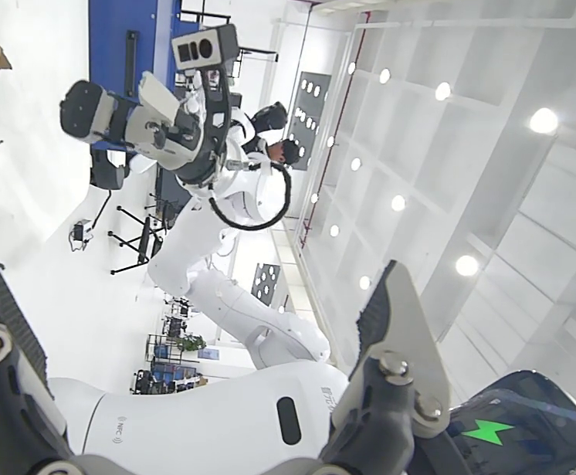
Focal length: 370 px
Which one's further back, pixel 444,78 or pixel 32,97?
Pixel 444,78 is further away.
What depth does the camera see pixel 391,344 at? (Unit: millimeters)
The depth is 98 millimetres.
Is it pixel 397,335 or pixel 484,195 that's closer to the camera?
Pretty sure it's pixel 397,335.
Along the viewing direction, how far away is pixel 512,59? (Unit: millimeters)
That's 4630 millimetres.
Find the distance between pixel 3,404 and the camera. (Unit: millimeters)
Pixel 3,404 sits about 58 millimetres away.
